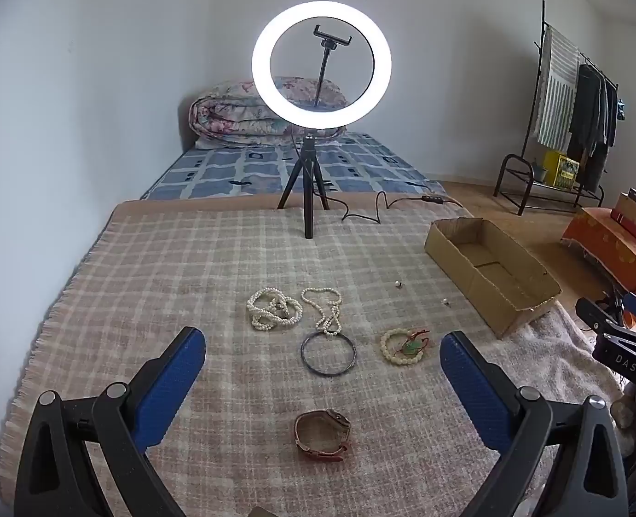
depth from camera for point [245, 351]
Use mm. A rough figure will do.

339

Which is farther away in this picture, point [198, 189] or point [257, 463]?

point [198, 189]

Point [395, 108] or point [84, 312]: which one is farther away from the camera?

point [395, 108]

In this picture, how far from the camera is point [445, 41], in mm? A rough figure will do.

1371

